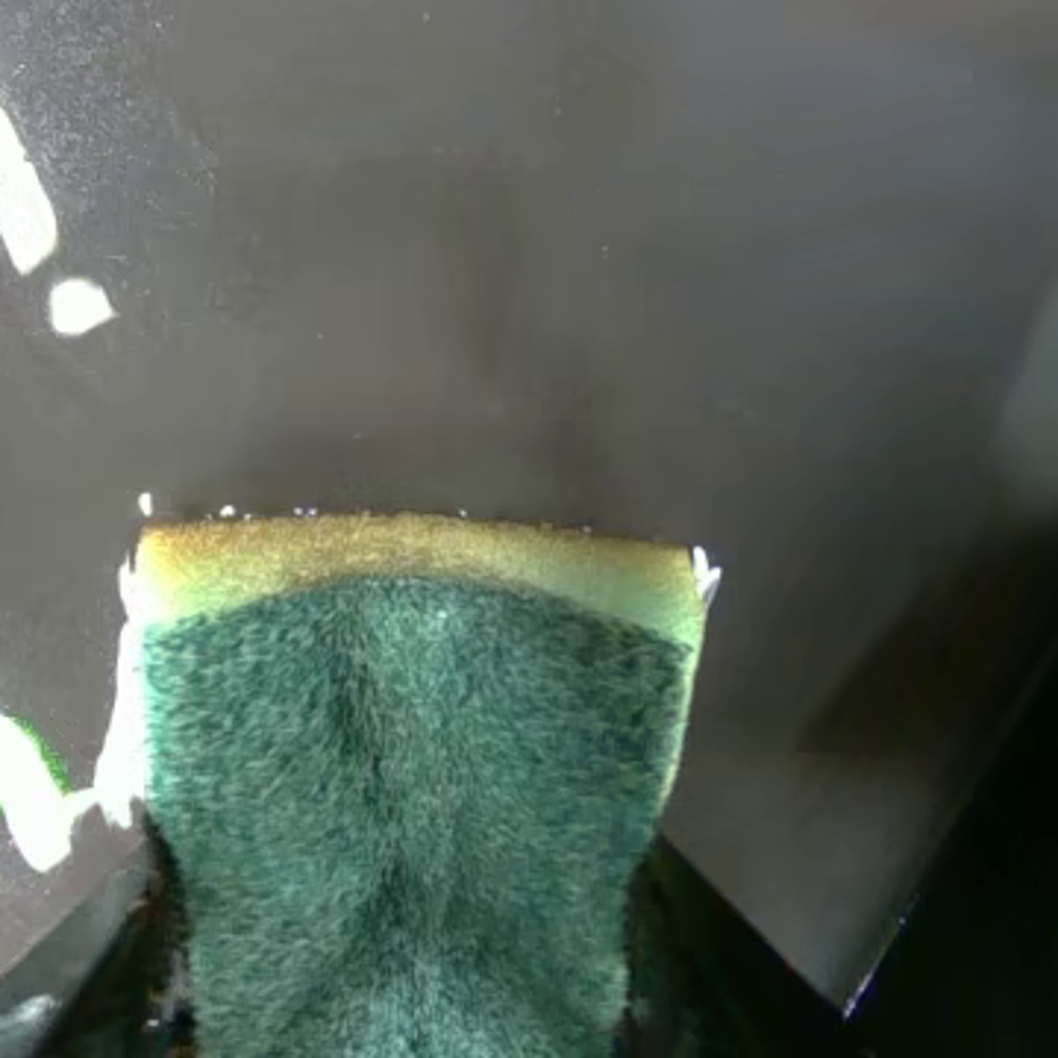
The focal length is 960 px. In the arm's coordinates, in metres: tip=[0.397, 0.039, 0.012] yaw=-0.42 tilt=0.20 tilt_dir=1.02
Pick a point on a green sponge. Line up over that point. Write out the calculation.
Green sponge: pixel (404, 674)
Going straight down, the gripper lands at: (403, 868)
Gap right in the picture ≈ 0.000 m
Gap up in the picture ≈ 0.023 m
Picture right, in the arm's axes = (cos(yaw), sin(yaw)) = (cos(-0.42), sin(-0.42)) = (0.913, -0.408)
Picture up, in the arm's axes = (-sin(yaw), cos(yaw)) = (0.408, 0.913)
Move = gap right · picture right + gap up · picture up = 0.000 · (0.913, -0.408) + 0.023 · (0.408, 0.913) = (0.009, 0.021) m
Goal = tip + move = (0.397, 0.039) + (0.009, 0.021) = (0.406, 0.060) m
Distance to move = √(0.009² + 0.021²) = 0.023 m
Lined up already (within 0.02 m)? 0.023 ≥ 0.02, so no
